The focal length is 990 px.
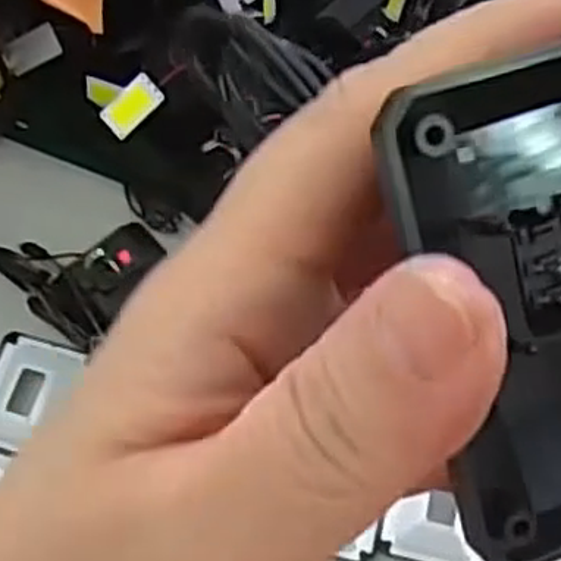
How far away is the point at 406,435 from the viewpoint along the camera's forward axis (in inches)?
4.51

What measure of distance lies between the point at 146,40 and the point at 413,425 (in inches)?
27.09

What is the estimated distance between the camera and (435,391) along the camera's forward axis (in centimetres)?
11.2

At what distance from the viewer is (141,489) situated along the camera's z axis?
128mm

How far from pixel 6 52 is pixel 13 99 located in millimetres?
36

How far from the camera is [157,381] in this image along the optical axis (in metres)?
0.135

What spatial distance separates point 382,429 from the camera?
115mm

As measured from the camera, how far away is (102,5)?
735 mm

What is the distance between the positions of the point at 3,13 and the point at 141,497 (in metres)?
0.686

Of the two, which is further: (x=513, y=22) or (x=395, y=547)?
(x=395, y=547)

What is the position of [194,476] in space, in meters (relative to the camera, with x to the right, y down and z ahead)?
(-0.011, 0.025, 0.127)

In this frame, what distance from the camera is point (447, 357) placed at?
111 millimetres

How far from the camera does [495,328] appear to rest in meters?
0.111

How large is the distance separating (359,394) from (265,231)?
31mm

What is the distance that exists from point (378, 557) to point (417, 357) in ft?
1.732

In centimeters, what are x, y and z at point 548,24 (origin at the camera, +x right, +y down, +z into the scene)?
(3.7, -3.6, 14.2)

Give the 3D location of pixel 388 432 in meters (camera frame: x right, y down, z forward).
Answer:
(0.012, 0.017, 0.115)

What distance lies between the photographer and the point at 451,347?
11.1cm
